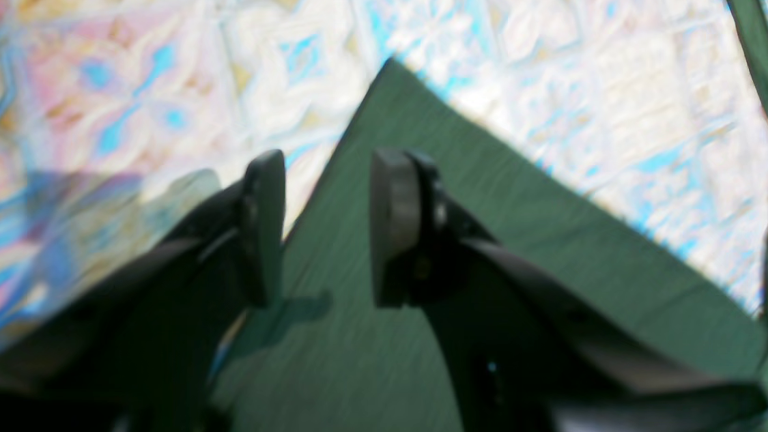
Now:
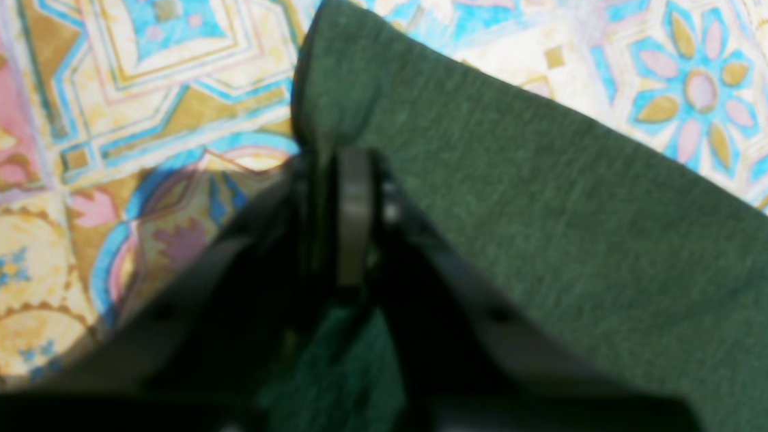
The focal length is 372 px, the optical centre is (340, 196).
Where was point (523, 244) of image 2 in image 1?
[475, 199]
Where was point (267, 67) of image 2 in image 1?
[353, 98]
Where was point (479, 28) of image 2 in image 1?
[459, 85]
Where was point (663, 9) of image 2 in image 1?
[548, 81]
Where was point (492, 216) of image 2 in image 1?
[461, 184]
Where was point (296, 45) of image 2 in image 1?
[368, 87]
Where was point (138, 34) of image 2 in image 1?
[287, 74]
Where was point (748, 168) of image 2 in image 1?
[582, 168]
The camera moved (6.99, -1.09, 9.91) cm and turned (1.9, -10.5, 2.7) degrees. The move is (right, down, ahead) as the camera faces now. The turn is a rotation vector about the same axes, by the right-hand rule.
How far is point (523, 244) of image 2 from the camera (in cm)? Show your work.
In image 1: (475, 199)
Lens distortion: small
Corrected for the turn = (475, 199) rotated by (-1.9, 10.5, -2.7) degrees = (559, 204)
Parallax in y = 204 - 244 = -40 px
Pixels from centre = 204 - 196 = 8 px
Depth = (focal length · move down - pixels from centre · move ahead) / parallax = (372 · (-1.09) - 8 · 9.91) / (-40) = (-405.48 - 79.28) / (-40) = -484.76 / (-40) = 12.1 cm
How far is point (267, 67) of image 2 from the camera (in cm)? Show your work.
In image 1: (353, 98)
Lens distortion: small
Corrected for the turn = (353, 98) rotated by (-1.9, 10.5, -2.7) degrees = (418, 107)
Parallax in x = 418 - 267 = 151 px
Pixels from centre = 418 - 340 = 78 px
Depth = (focal length · move right - pixels from centre · move ahead) / parallax = (372 · 6.99 - 78 · 9.91) / 151 = (2600.28 - 772.98) / 151 = 1827.3 / 151 = 12.1 cm
